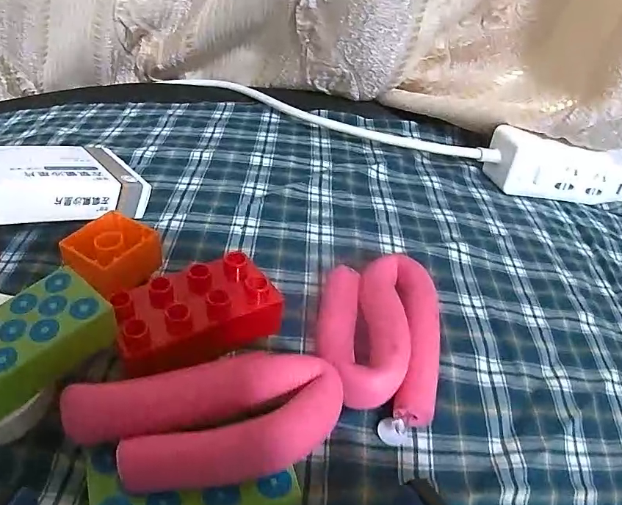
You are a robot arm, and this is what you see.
<question>Depth of the point at (382, 500) from the viewer?</question>
<answer>The point at (382, 500) sits about 0.127 metres away.</answer>
<question>Depth reading at the point at (109, 350)?</question>
<answer>The depth is 0.157 metres.</answer>
<question>How far from the camera would you say the point at (586, 241) is?</question>
<answer>0.289 metres from the camera.</answer>
